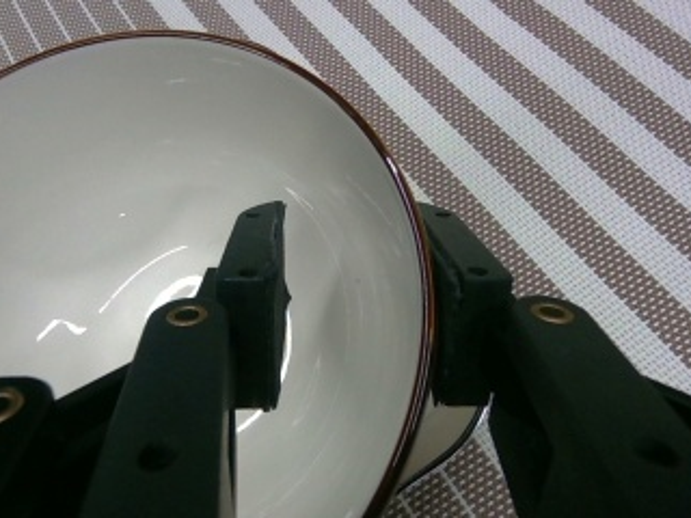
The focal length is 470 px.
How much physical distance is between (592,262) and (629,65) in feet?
0.24

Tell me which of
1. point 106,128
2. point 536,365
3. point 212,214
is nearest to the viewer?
point 536,365

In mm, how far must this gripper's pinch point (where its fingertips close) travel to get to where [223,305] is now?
44

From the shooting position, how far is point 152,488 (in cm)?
4.6

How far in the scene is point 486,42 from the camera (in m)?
0.17

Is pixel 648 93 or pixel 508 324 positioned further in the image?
pixel 648 93

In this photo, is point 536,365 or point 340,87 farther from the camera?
point 340,87

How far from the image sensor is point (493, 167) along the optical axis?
15.3cm

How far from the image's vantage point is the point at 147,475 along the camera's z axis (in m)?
0.05

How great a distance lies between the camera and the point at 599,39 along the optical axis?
16.6cm

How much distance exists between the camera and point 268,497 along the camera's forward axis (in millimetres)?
107

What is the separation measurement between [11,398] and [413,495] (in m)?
0.10

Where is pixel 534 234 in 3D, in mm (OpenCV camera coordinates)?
(57, -7, 144)

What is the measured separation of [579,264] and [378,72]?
0.09 m

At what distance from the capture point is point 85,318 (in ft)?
0.47

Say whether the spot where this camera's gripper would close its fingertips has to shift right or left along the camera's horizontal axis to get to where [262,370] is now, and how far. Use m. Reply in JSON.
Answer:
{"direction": "left", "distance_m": 0.018}

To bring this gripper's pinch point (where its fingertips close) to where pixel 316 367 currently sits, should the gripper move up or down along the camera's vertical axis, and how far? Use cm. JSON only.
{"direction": "down", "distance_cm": 2.2}

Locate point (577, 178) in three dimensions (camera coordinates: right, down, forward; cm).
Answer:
(7.2, -2.5, 14.9)

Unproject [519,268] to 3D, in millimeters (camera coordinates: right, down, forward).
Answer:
(51, 3, 141)

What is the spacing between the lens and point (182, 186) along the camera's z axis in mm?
140

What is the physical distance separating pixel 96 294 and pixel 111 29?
4.85 inches

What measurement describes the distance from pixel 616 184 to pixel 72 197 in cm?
16.2

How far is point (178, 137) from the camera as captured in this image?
12.7cm

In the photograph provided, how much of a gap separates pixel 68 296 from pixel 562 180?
158 millimetres

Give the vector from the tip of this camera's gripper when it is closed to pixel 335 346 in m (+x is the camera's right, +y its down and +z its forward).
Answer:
(-0.006, 0.016, 0.006)

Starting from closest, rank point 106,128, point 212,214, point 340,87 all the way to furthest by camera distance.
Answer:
point 106,128 < point 212,214 < point 340,87

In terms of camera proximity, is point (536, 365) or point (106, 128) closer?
point (536, 365)
